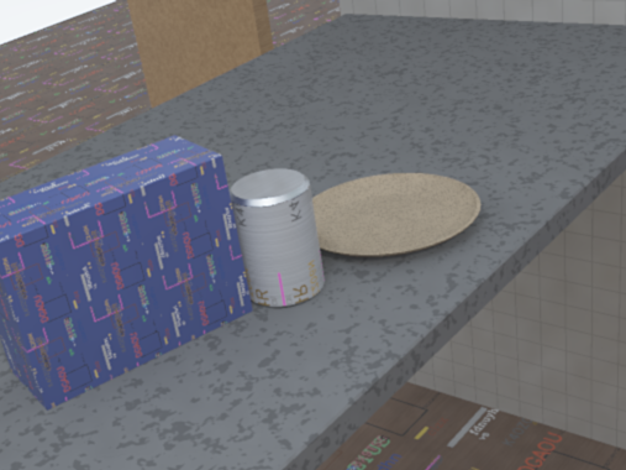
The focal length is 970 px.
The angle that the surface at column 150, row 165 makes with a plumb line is 90°.
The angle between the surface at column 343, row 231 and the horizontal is 0°.
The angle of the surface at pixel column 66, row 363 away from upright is 0°.
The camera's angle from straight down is 64°.
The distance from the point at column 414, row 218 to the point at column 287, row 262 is 7.7in.
